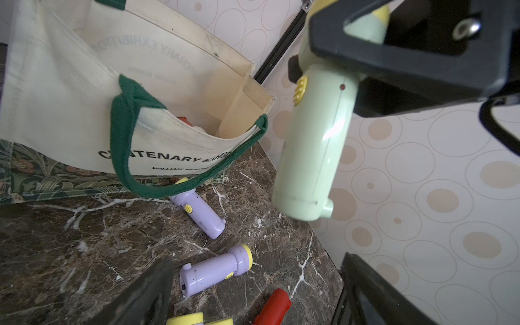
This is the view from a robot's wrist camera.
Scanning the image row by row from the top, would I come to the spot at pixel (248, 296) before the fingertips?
no

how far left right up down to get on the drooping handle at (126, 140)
left by 11.0 cm / up by 3.4 cm

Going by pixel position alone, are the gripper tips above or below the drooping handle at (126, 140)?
below

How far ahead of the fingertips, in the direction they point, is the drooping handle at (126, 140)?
8.2 cm

